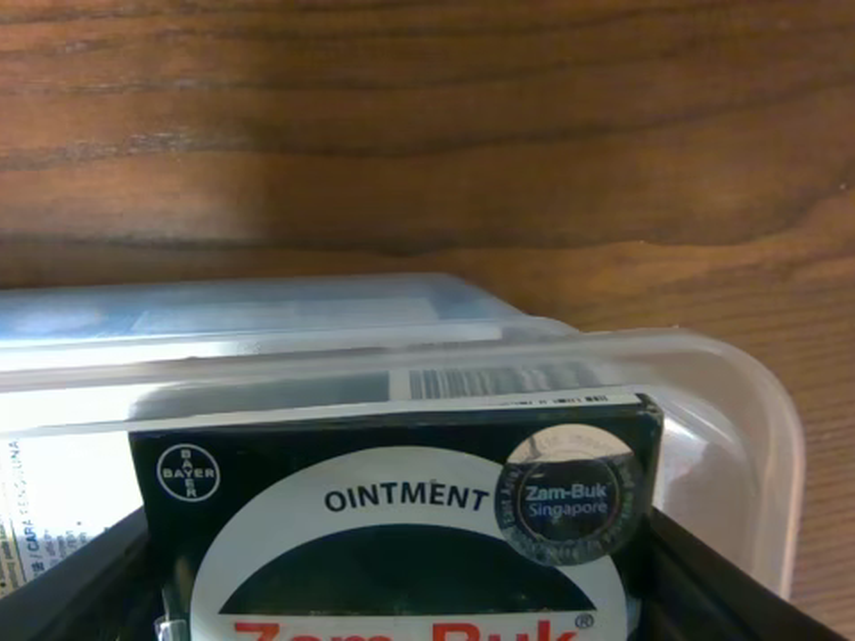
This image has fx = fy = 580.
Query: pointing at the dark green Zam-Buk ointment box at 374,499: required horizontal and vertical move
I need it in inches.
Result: Left 0.1 in, then up 0.9 in
